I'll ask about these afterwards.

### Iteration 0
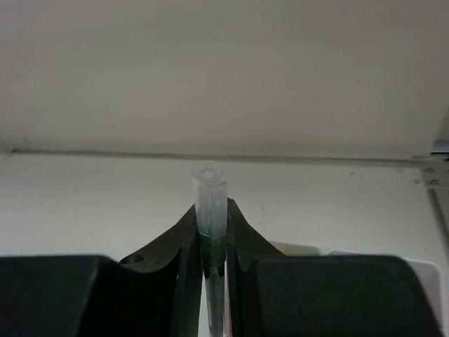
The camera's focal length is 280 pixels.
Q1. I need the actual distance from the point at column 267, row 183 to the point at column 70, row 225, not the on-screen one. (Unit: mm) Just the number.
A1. 402

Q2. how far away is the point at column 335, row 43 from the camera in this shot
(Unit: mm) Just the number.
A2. 409

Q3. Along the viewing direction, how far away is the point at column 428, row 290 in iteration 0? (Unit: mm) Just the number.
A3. 247


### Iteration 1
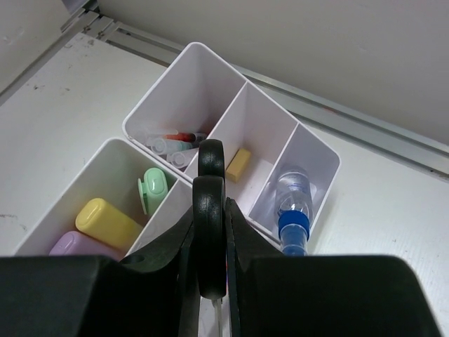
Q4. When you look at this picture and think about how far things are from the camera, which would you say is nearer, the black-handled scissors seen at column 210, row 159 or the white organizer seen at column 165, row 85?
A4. black-handled scissors

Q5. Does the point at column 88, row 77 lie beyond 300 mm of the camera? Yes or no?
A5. yes

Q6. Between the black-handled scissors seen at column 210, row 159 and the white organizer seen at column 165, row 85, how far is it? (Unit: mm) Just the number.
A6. 119

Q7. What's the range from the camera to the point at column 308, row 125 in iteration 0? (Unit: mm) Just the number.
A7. 519

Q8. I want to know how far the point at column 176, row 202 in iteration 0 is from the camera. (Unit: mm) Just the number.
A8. 541

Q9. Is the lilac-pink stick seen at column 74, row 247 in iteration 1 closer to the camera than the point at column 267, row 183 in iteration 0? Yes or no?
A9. yes

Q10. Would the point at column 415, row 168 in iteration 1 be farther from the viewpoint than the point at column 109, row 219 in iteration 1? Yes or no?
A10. yes

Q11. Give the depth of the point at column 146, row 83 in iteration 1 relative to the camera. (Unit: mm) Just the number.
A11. 370

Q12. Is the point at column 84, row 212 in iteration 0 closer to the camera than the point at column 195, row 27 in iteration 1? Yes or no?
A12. no

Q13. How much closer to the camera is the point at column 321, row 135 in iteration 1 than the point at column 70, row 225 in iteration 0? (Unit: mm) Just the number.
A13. 221

